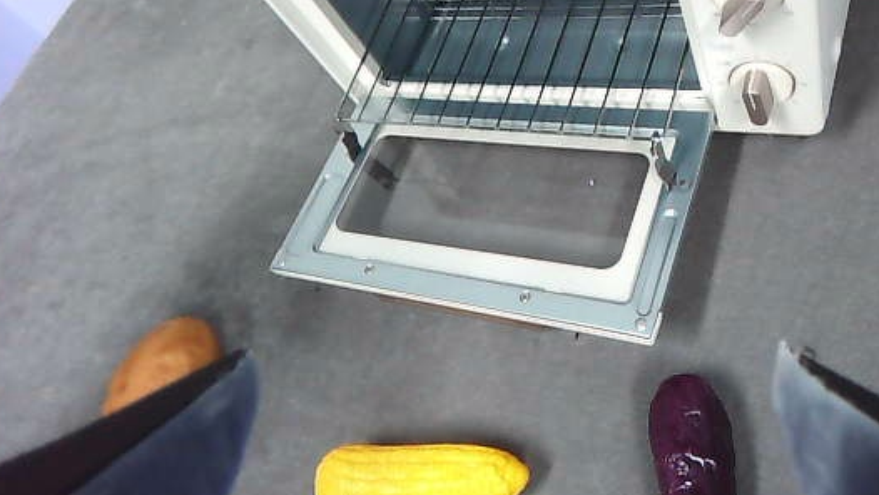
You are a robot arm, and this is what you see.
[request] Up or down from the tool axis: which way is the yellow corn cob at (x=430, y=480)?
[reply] The gripper should go down.
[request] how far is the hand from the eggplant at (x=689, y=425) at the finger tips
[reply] The gap is 289 mm.
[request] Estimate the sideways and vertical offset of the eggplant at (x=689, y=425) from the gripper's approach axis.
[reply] Shift 86 mm right and 171 mm down.
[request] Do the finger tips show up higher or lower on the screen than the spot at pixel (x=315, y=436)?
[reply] The finger tips are higher in the photo.
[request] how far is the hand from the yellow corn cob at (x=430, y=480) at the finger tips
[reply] The gap is 326 mm.
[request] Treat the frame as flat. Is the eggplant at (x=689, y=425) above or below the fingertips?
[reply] The eggplant at (x=689, y=425) appears below the fingertips in the frame.
